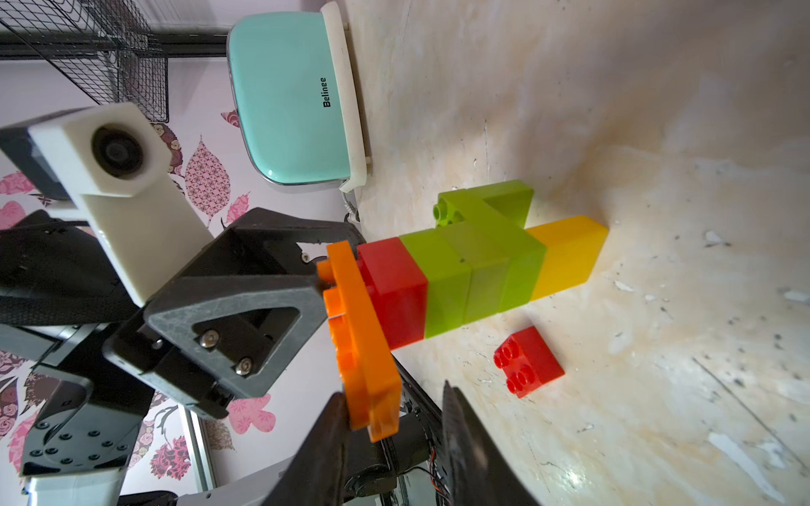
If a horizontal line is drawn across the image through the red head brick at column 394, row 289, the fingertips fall below it.
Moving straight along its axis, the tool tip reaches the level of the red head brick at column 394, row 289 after 2.5 centimetres.
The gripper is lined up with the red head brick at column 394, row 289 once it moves 0.1 centimetres left and 2.6 centimetres up.
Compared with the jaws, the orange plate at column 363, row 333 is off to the left.
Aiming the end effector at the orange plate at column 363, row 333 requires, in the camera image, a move up.
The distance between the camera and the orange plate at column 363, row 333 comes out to 8.6 centimetres.
